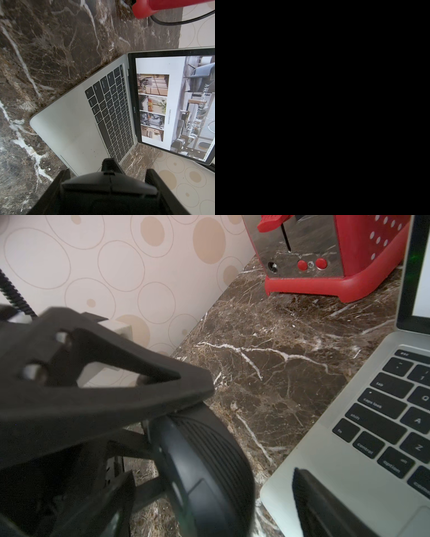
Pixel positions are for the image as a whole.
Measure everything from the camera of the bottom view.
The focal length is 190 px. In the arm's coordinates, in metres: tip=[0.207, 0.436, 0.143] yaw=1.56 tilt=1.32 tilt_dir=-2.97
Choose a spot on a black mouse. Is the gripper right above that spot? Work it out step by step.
Black mouse: pixel (208, 447)
Spot straight below the gripper: (215, 480)
Offset right in the picture ≈ 0.017 m (measured parallel to the ground, though from here the point appears left of the landing spot)
Offset up in the picture ≈ 0.000 m
Picture right, in the arm's axes = (cos(yaw), sin(yaw)) = (cos(1.56), sin(1.56)) = (0.011, 1.000)
Picture up, in the arm's axes = (-sin(yaw), cos(yaw)) = (-1.000, 0.011)
Move = offset right * picture right + offset up * picture up = 0.017 * (0.011, 1.000) + 0.000 * (-1.000, 0.011) = (0.000, 0.017) m
New position = tip + move = (0.207, 0.436) + (0.000, 0.017) = (0.207, 0.453) m
Distance to move = sqrt(0.000^2 + 0.017^2) = 0.017 m
Lined up (within 0.02 m)? 0.017 < 0.02, so yes
